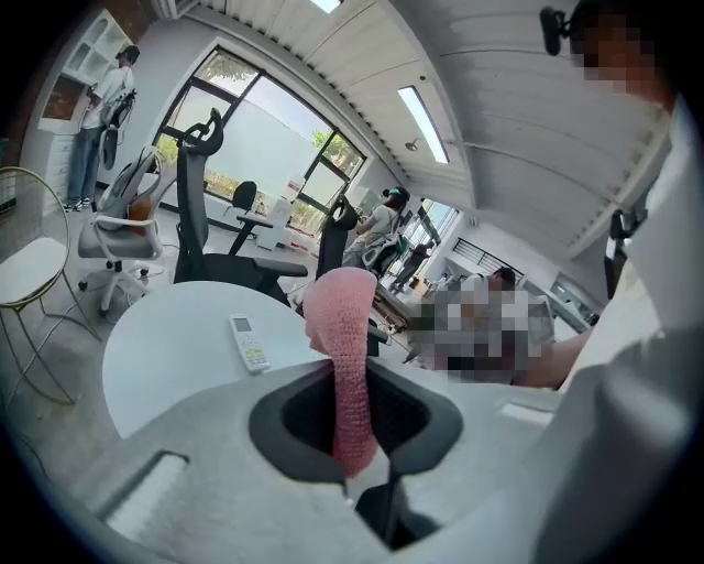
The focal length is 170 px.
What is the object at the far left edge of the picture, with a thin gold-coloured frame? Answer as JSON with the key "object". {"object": "chair"}
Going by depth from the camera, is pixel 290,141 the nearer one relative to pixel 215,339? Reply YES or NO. NO
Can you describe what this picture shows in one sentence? A gripper holds a piece of pink fabric beside a round white table in a bright office-like room with several chairs, large windows and a few people in the background.
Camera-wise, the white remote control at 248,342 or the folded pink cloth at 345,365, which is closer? the folded pink cloth
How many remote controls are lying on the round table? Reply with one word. One
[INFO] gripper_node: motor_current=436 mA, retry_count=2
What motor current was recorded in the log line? 436 mA
